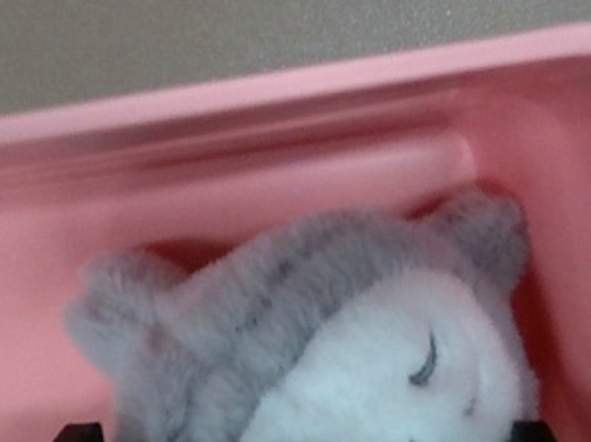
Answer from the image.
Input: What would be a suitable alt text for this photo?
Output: A fluffy grey and white stuffed animal with a closed eye lies in a pink container.
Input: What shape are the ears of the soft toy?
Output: The ears are short and rounded.
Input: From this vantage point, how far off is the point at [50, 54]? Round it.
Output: 20 cm.
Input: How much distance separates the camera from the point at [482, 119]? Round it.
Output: 18 cm.
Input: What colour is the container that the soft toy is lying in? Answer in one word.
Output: Pink
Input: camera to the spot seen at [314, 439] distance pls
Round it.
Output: 13 cm.
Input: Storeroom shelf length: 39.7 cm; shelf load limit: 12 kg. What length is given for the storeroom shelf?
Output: 39.7 cm
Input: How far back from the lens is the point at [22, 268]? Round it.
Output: 20 cm.
